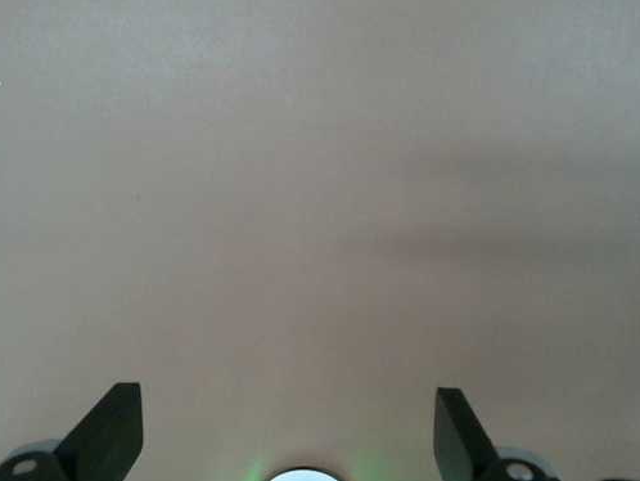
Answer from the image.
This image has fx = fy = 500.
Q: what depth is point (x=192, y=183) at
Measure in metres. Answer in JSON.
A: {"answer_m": 0.620}
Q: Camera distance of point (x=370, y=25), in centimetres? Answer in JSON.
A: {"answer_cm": 56.3}
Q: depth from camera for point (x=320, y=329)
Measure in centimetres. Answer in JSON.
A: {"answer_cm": 67.1}
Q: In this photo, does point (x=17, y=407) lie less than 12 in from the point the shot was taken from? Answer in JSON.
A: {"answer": false}
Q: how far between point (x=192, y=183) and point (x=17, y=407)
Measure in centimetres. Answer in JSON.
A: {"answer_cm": 42.8}
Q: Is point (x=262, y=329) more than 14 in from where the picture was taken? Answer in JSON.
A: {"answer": true}
